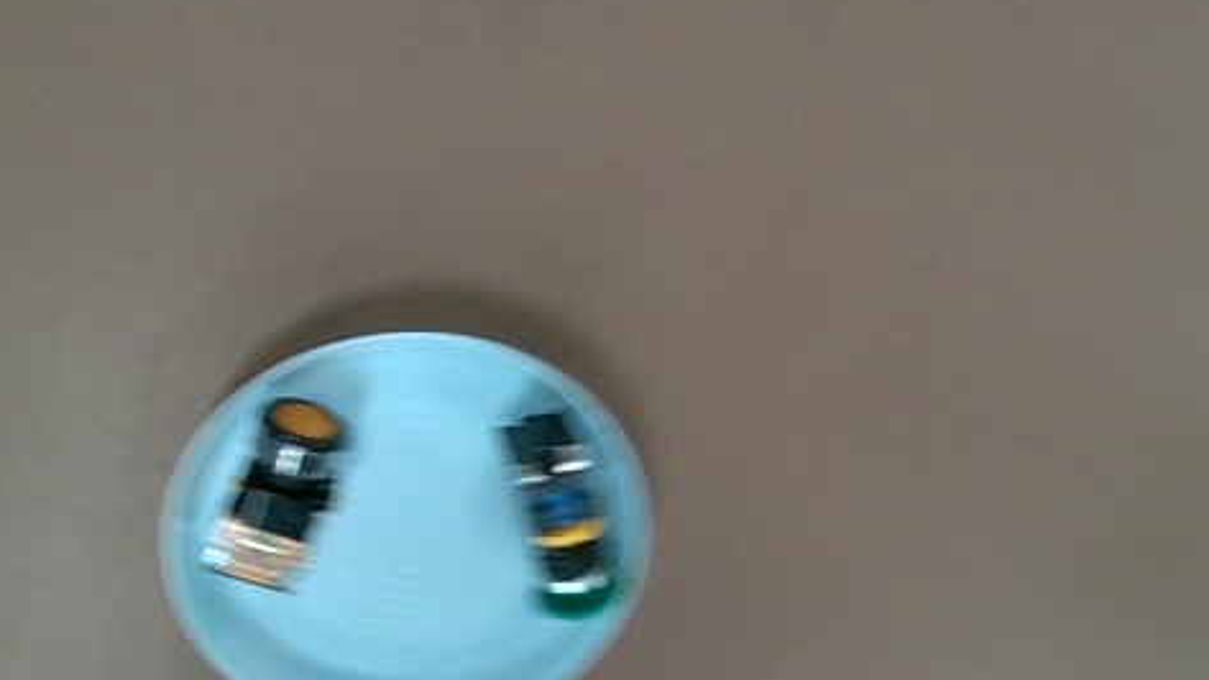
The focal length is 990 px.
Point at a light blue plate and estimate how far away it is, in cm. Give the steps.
Position in the image: (410, 632)
Edge pixels: (162, 535), (650, 535)
Size in pixels = 650 - 162 = 488 px
Actual size ~ 19.0 cm
Distance from the camera = focal length * actual size / size in pixels = 990 * 19.0 / 488 = 38.5 cm
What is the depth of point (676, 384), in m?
0.398
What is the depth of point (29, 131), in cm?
33.3
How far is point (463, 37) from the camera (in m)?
0.340
